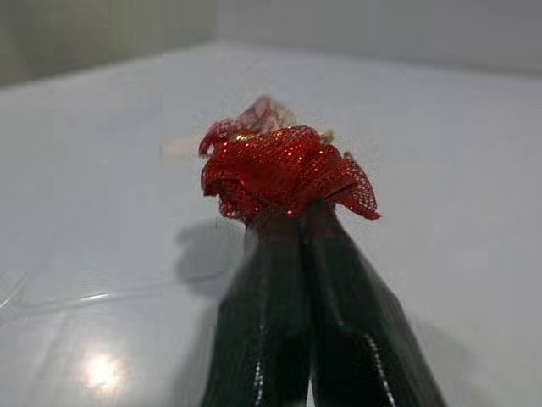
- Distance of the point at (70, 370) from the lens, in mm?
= 141
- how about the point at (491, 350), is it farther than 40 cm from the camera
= no
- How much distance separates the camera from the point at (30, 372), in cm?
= 14.1
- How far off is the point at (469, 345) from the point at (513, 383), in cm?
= 1.8
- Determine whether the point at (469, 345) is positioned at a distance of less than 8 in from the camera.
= yes
